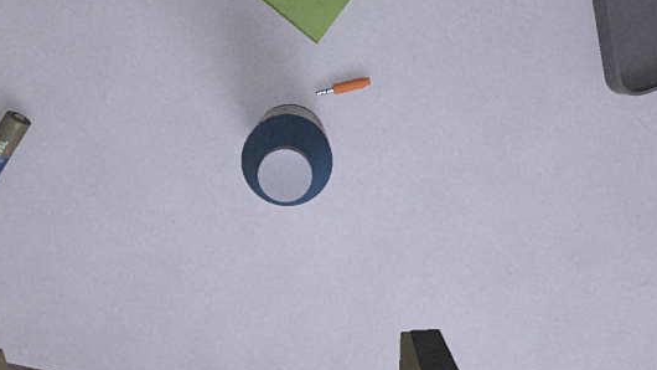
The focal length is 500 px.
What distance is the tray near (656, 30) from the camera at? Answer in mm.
400
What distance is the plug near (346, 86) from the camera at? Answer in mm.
392
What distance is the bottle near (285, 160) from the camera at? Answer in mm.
278
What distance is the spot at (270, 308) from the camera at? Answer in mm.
443
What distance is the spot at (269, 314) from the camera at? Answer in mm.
444
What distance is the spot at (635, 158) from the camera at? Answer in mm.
427
